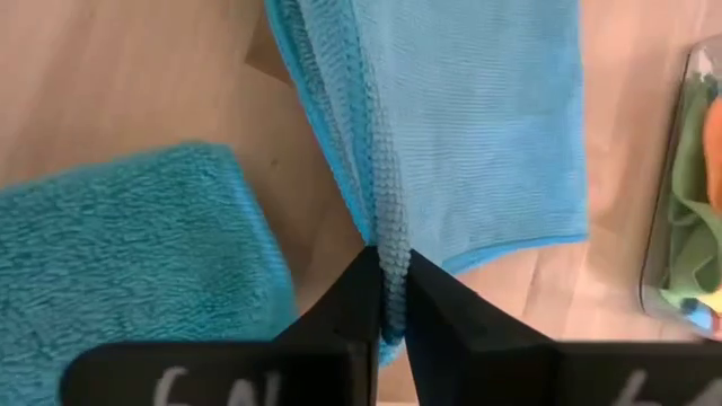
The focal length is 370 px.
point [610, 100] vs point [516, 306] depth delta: 35 millimetres.
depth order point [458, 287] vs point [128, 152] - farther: Point [128, 152].
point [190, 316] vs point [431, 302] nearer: Point [431, 302].
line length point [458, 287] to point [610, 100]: 241 millimetres.
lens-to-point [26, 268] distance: 99 millimetres.
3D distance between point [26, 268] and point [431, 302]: 109 millimetres.
